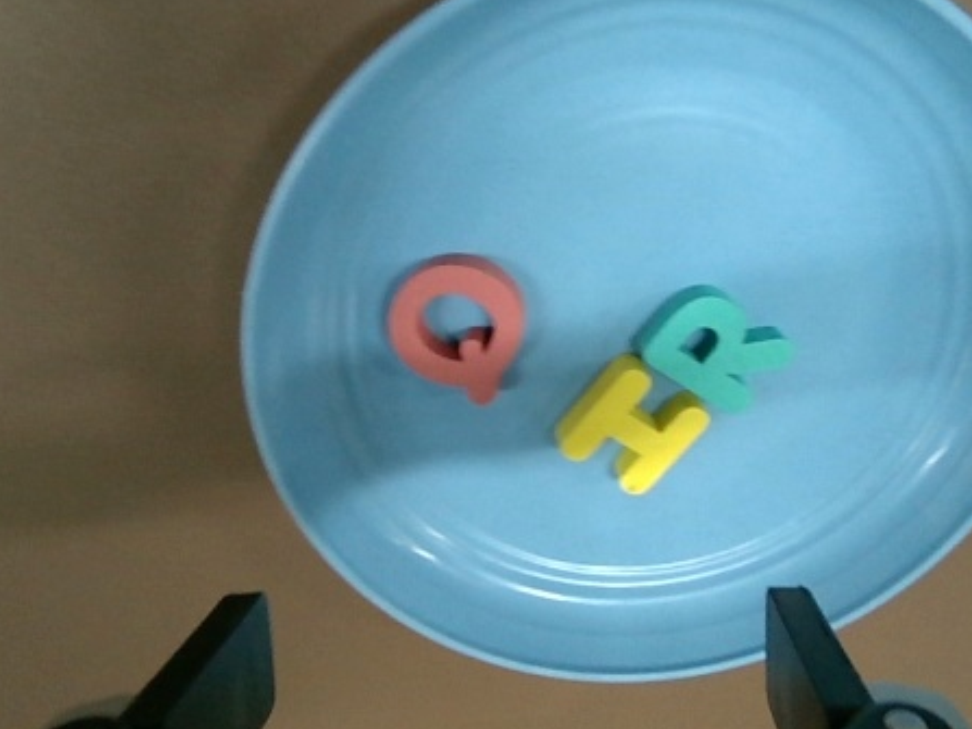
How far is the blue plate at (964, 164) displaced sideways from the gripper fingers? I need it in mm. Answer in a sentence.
Measured sideways from the fingers, the position of the blue plate at (964, 164) is 102 mm right.
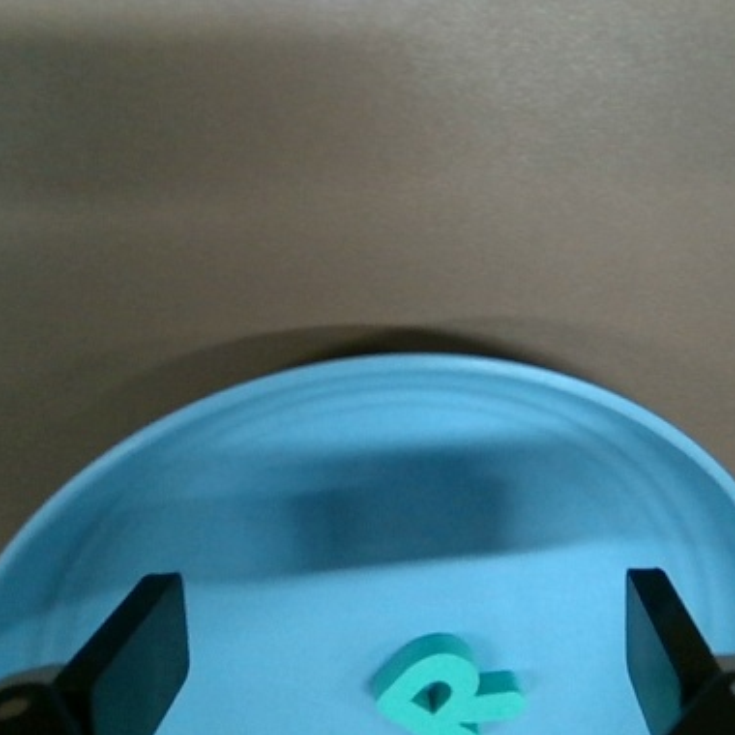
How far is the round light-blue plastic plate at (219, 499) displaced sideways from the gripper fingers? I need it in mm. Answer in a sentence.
Measured sideways from the fingers, the position of the round light-blue plastic plate at (219, 499) is 42 mm left.
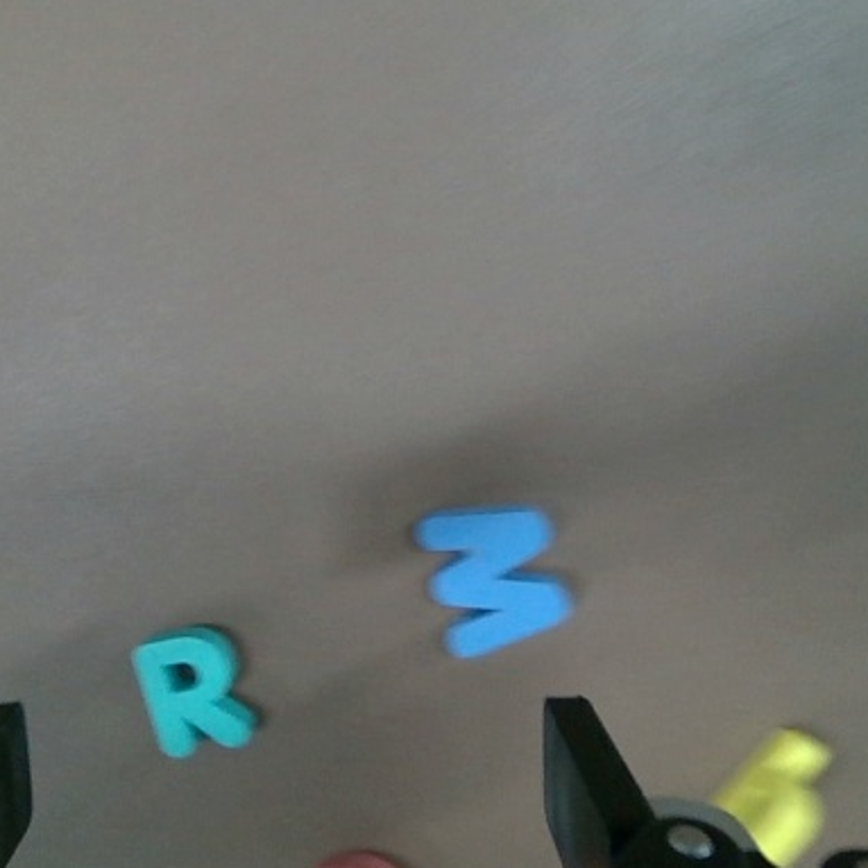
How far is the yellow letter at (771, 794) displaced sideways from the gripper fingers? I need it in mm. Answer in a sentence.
Measured sideways from the fingers, the position of the yellow letter at (771, 794) is 119 mm right.
